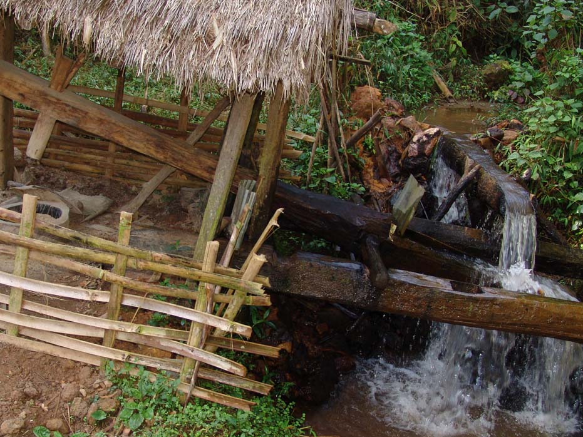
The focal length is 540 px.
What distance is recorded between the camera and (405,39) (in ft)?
34.2

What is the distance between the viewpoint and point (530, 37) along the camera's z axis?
37.7ft

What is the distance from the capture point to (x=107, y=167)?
6.52 meters

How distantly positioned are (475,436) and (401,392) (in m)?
0.77

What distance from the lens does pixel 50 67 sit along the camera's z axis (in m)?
9.08

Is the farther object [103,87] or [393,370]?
[103,87]

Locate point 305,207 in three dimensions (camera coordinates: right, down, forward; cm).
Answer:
(13, -10, 522)

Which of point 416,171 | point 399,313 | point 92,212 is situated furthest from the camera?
point 416,171

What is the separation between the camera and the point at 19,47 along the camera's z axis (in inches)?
379

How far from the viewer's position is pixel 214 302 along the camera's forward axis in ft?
12.6

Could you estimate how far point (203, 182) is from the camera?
6544 mm

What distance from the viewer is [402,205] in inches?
192

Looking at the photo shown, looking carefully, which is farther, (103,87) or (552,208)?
(103,87)

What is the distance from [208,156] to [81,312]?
1.83m

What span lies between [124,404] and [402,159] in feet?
16.6

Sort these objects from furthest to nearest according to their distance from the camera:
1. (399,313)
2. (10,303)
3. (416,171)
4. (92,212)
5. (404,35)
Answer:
(404,35) → (416,171) → (92,212) → (399,313) → (10,303)

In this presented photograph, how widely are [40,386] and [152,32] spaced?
2.64 metres

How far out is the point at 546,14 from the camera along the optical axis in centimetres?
783

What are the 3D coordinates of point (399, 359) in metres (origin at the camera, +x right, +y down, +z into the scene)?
(1.16, 1.52, 5.90)

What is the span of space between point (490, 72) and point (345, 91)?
12.8ft

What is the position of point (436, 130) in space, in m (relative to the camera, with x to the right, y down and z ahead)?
(1.90, -1.16, 7.21)

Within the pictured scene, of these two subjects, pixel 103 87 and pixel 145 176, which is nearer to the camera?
pixel 145 176

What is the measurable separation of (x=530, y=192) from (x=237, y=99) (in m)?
4.02
